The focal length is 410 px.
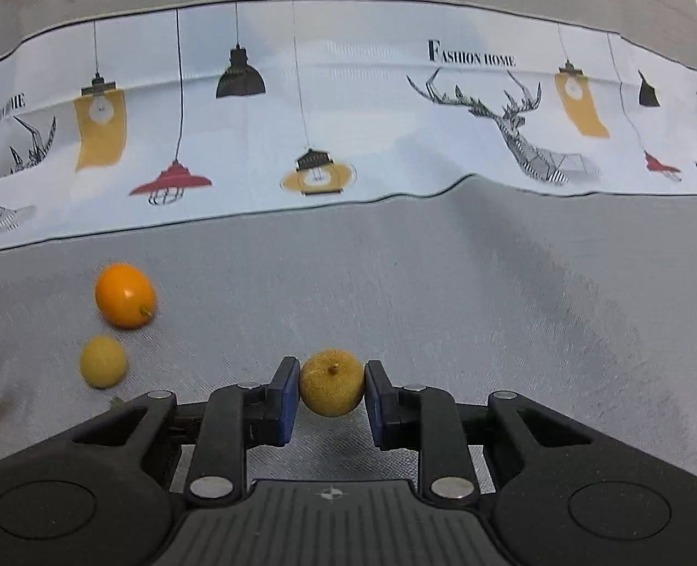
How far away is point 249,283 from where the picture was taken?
24.4cm

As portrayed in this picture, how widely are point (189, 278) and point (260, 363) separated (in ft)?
0.289

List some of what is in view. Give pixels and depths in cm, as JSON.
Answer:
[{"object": "yellow fruit", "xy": [331, 391], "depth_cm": 12.7}]

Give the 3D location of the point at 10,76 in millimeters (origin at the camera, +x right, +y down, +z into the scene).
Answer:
(-391, -238, 306)

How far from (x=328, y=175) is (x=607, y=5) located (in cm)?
56.8

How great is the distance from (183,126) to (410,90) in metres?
0.265

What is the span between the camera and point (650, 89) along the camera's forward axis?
1.563 feet

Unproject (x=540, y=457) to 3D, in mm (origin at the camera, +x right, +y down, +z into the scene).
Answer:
(35, 32, 63)

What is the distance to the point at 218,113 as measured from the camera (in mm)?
407

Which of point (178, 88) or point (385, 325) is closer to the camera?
point (385, 325)

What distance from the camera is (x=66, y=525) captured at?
40 mm

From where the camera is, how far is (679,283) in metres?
0.238

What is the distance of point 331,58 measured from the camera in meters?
0.432

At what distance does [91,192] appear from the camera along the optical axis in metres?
0.336

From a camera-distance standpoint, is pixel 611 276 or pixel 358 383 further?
pixel 611 276

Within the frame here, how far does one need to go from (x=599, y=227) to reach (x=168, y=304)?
32.9 centimetres

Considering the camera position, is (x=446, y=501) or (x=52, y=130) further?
(x=52, y=130)

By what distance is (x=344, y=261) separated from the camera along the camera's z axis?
0.259m
